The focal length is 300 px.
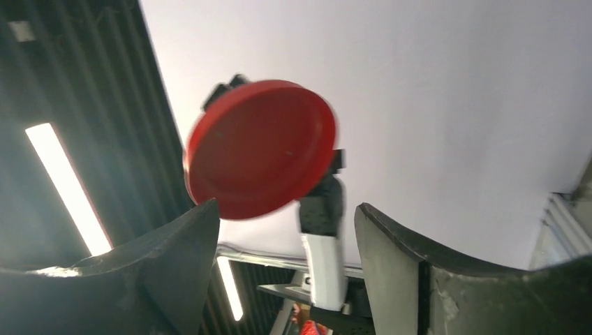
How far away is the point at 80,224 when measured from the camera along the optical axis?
1835 millimetres

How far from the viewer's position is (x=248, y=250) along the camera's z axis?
1.068m

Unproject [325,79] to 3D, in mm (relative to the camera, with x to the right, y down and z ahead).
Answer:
(75, -206, 675)

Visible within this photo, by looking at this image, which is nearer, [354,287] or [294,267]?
[354,287]

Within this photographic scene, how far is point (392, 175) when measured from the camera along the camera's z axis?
74.6 cm

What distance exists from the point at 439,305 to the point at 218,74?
77.8cm

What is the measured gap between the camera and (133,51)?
2354 mm

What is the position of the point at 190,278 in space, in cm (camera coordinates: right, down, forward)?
(-3.6, 3.8, 10.6)

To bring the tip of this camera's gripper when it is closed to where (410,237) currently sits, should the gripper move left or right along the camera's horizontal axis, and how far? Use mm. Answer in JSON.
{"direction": "right", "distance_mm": 40}

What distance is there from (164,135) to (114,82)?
0.571 m

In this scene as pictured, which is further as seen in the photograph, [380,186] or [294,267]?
[294,267]

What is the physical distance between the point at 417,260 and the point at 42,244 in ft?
7.629

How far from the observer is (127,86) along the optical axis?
2.312 metres

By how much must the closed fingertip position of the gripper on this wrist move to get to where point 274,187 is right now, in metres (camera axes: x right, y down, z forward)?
(-0.012, -0.004, 0.111)

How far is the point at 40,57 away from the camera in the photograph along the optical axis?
70.47 inches

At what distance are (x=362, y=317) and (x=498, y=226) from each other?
0.454 metres

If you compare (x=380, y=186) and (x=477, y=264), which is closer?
(x=477, y=264)

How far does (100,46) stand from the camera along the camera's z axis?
6.940 feet

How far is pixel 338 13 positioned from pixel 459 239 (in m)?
0.623

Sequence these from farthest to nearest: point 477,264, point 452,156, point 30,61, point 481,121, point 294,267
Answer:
point 30,61 → point 294,267 → point 452,156 → point 481,121 → point 477,264

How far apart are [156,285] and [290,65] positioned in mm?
665

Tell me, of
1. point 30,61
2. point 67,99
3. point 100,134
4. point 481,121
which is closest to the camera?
point 481,121

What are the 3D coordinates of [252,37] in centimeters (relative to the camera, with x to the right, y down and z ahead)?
(-9.0, -30.2, 68.0)

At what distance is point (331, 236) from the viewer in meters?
0.433

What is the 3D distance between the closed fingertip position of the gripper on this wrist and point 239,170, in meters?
0.095

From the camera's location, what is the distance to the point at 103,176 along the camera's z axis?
213.1cm

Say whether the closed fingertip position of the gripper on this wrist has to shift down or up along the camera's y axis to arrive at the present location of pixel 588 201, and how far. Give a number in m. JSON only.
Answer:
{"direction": "down", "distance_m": 0.035}
